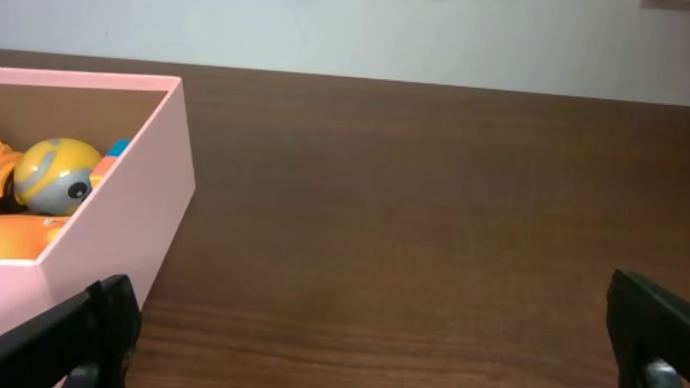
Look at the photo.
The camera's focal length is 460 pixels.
* **claw tip to the orange toy at (13, 237) distance:** 23.9 centimeters
* **Euclidean distance to the glossy rounded yellow toy at (57, 163) from fingertips:** 30.8 centimeters
